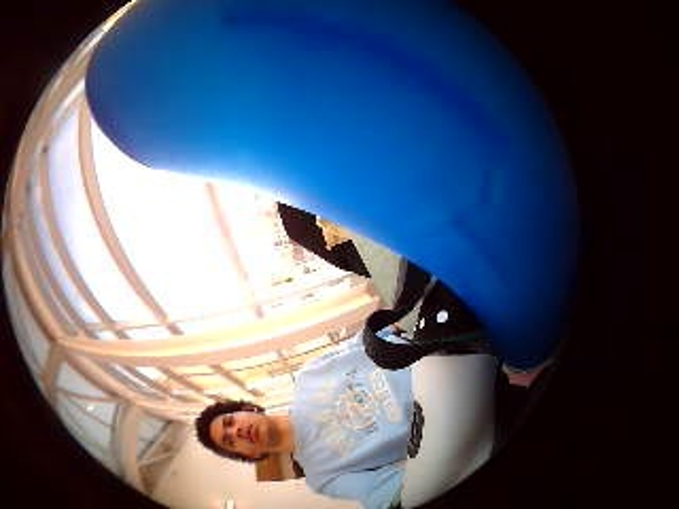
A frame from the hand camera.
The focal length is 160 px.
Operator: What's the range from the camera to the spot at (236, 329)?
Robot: about 1.32 m
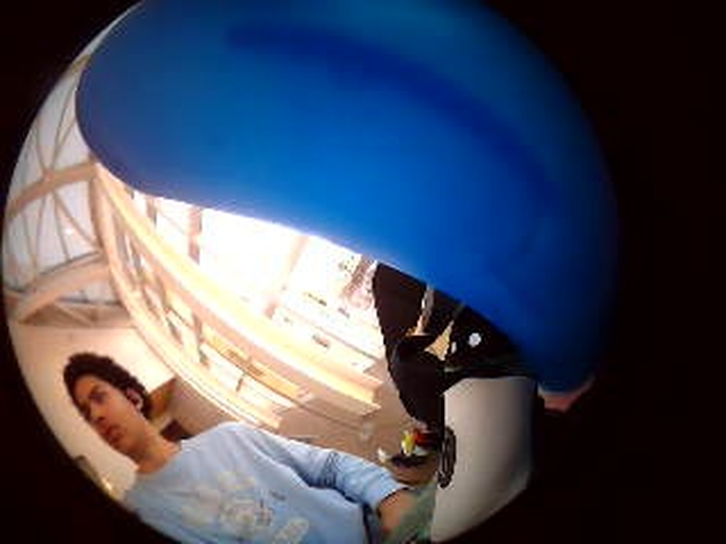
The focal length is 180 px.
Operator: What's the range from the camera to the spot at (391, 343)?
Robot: about 0.44 m
